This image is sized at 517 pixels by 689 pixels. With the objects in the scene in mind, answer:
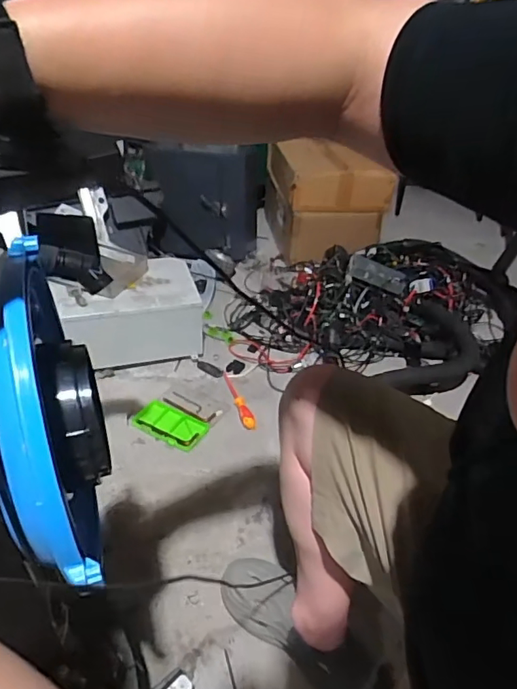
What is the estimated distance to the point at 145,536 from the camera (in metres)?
1.041

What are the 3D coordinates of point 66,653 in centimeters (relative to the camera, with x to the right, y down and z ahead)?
(-26.5, 42.7, 70.4)

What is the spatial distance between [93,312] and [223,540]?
0.686m

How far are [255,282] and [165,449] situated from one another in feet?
2.785

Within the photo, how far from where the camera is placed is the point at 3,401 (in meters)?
0.375

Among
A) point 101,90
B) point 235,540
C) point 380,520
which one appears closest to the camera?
point 101,90

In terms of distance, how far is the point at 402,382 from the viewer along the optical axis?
1407 millimetres

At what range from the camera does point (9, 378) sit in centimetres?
37.7

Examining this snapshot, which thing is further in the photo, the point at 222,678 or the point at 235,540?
the point at 235,540

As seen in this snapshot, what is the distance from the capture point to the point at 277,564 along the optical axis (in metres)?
0.961

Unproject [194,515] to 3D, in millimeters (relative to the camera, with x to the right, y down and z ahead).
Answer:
(-141, 376, 1121)

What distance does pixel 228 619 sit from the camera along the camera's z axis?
3.095 feet

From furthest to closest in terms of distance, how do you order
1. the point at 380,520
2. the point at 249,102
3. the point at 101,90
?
the point at 380,520, the point at 249,102, the point at 101,90

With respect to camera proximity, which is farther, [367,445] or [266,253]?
[266,253]

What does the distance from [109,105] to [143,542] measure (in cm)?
91.0

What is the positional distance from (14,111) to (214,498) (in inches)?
39.42

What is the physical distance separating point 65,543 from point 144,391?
1056 mm

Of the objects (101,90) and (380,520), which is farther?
(380,520)

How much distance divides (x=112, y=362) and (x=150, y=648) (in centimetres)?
77.3

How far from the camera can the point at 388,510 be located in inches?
24.54

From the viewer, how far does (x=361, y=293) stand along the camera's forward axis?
1.660 m

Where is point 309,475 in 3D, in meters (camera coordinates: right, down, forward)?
(0.073, 0.184, 0.718)

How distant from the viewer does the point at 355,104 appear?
1.104 ft
